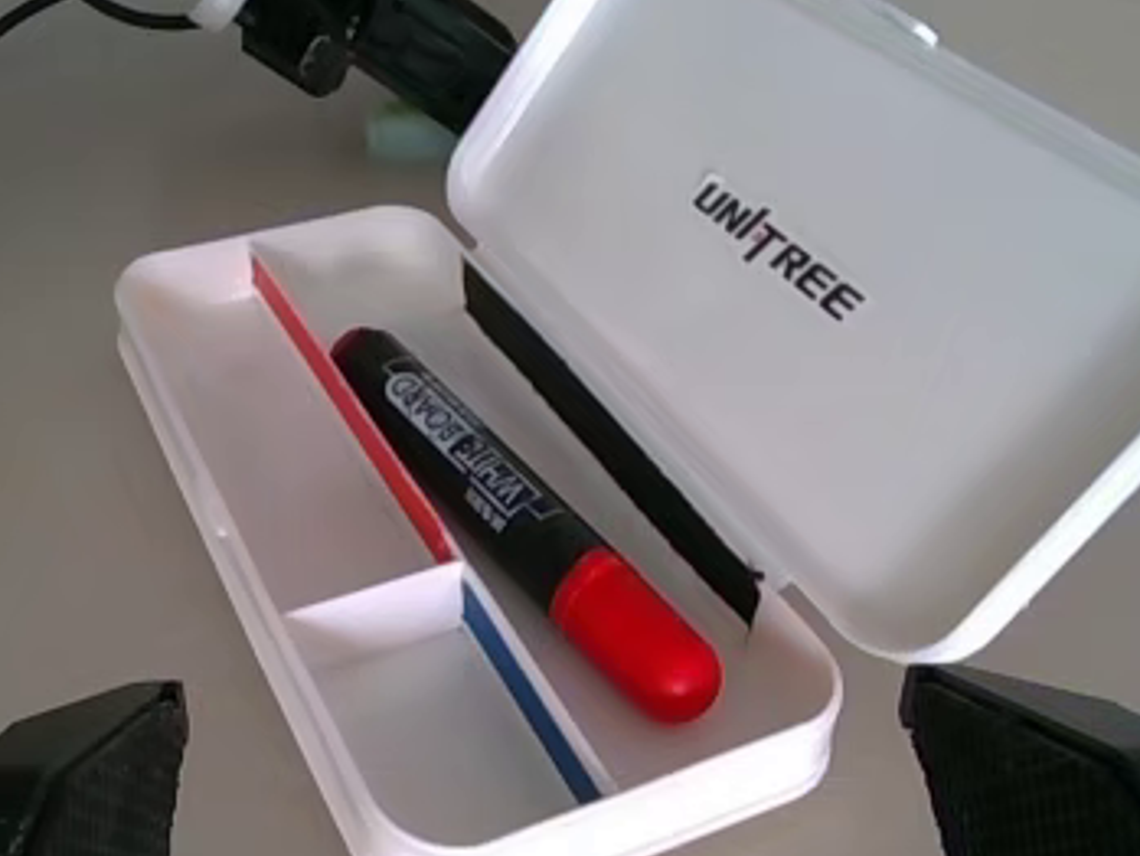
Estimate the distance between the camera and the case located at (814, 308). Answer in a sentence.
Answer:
From the lens, the case located at (814, 308) is about 9.7 in away.
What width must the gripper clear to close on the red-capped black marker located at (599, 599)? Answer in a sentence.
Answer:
The red-capped black marker located at (599, 599) is approximately 0.6 in in width.
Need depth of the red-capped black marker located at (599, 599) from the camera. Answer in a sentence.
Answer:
The estimated depth of the red-capped black marker located at (599, 599) from the camera is 9.2 in.
